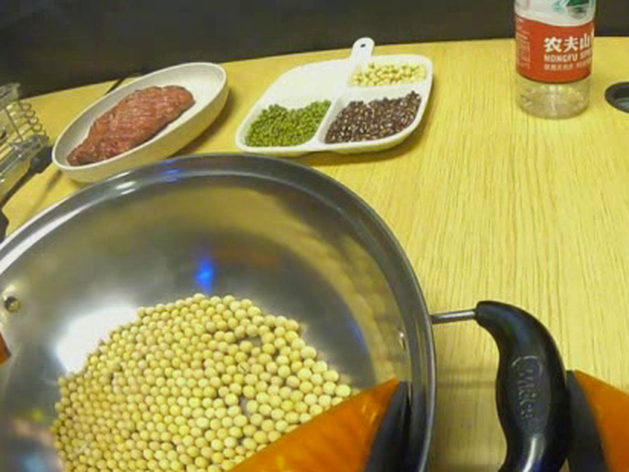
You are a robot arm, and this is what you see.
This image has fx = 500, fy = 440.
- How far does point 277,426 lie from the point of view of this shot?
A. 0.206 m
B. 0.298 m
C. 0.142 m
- A.
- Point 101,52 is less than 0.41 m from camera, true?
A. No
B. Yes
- A.
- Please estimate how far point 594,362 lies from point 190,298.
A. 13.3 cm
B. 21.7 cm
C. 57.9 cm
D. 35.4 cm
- B.
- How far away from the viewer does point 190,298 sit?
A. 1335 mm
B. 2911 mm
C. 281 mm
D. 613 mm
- C.
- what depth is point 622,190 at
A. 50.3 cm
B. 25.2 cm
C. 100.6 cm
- B.
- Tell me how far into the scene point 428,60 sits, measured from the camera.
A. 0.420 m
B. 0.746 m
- A.
